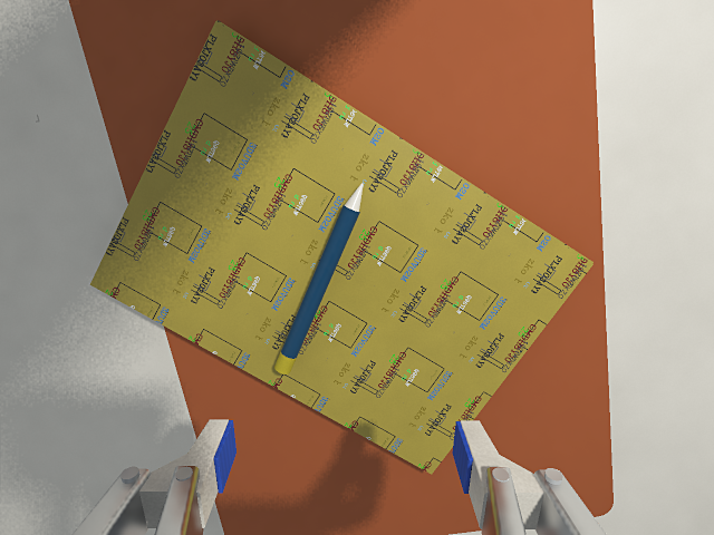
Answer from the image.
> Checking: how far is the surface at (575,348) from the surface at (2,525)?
38.9 centimetres.
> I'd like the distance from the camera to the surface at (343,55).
21.2 centimetres.
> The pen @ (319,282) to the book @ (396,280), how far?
4.1 centimetres.
